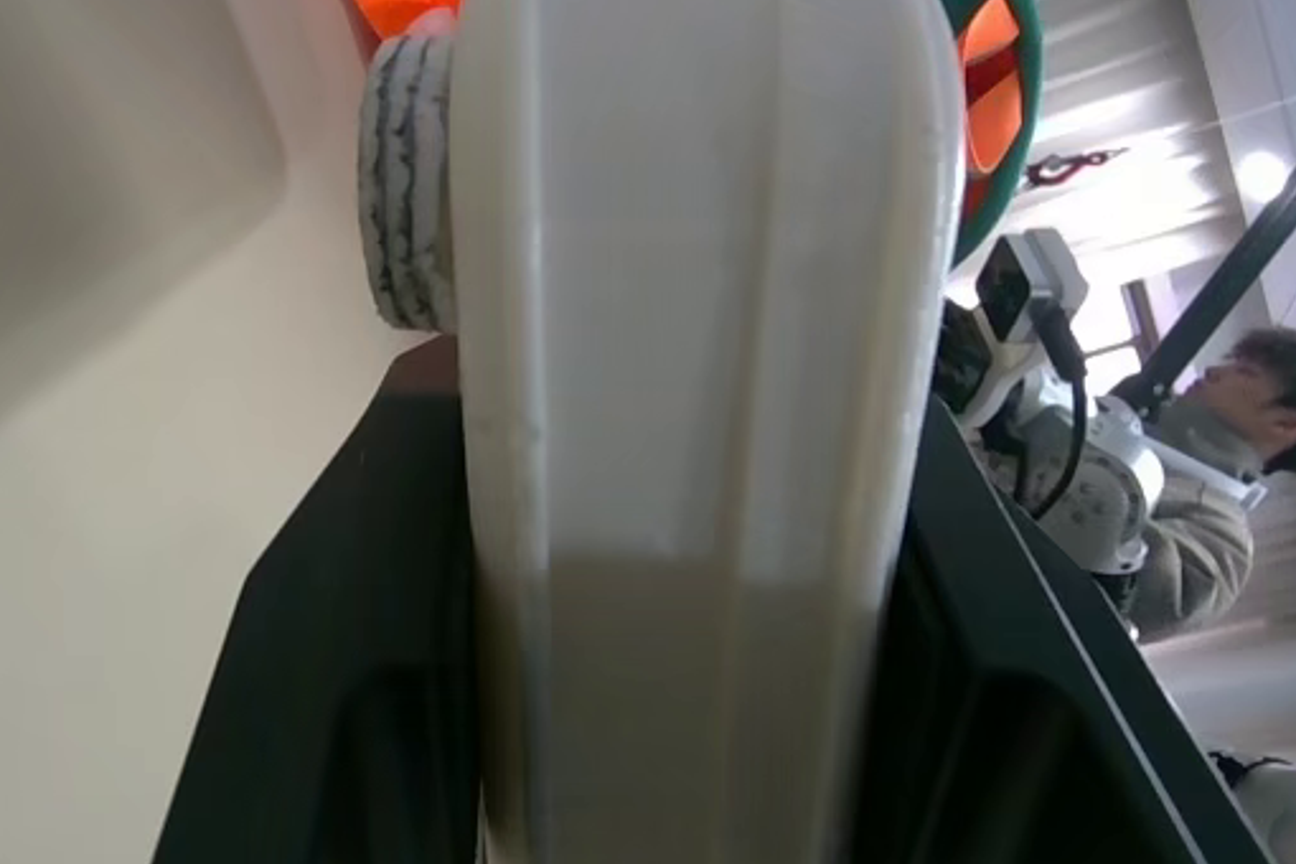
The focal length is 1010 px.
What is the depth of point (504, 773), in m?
0.06
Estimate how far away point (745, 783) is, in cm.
6.1
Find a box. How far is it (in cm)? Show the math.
Location: (705, 308)
Opposite edges: (463, 404), (926, 404)
Size in pixels = 926 - 463 = 463 px
True size ≈ 2.7 cm
Depth = focal length × true size / size in pixels = 1010 × 2.7 / 463 = 5.9 cm
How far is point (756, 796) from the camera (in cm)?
6.1
